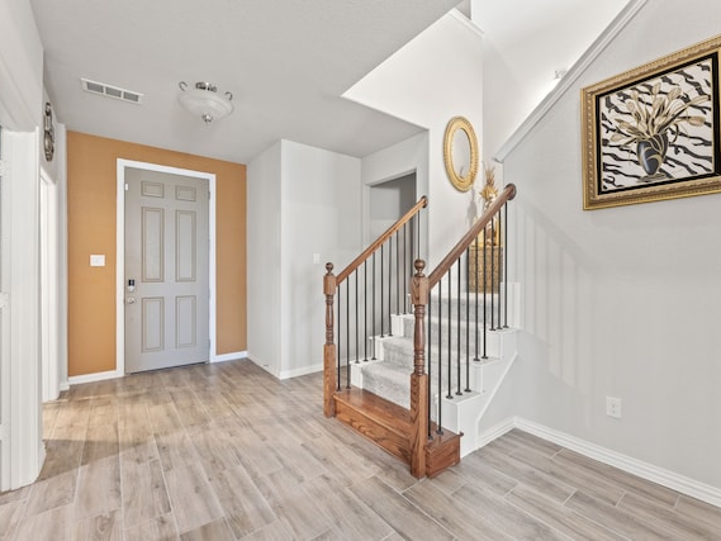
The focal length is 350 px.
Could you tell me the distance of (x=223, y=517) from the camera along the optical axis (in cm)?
170

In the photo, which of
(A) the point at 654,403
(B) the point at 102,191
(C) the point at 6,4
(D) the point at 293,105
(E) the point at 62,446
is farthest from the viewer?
(B) the point at 102,191

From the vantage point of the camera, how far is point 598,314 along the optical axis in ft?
7.01

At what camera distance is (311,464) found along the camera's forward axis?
7.03 ft

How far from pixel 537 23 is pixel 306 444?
5238 millimetres

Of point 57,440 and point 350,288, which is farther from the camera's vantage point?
point 350,288

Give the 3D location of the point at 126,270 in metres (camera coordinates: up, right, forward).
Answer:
(0.00, -2.51, 3.90)

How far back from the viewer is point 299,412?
2914 millimetres

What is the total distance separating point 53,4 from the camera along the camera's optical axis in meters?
1.88

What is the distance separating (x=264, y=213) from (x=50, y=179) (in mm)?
1849

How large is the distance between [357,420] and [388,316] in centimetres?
201

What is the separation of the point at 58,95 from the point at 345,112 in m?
2.24

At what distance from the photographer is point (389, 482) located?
6.40 feet

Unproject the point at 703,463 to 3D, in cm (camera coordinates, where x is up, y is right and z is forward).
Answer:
(-98, 175, 175)

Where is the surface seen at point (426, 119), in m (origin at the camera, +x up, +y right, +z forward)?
(1.46, 0.64, 3.40)

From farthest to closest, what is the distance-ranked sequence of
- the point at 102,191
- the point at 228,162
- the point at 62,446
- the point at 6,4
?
the point at 228,162, the point at 102,191, the point at 62,446, the point at 6,4

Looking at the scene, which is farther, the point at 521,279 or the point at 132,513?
the point at 521,279

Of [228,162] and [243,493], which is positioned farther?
[228,162]

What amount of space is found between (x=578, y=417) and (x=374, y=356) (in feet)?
5.21

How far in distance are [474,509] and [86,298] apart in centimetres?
399

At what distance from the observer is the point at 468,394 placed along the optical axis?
229cm

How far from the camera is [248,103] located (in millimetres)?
2993

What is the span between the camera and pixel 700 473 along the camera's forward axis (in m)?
1.75
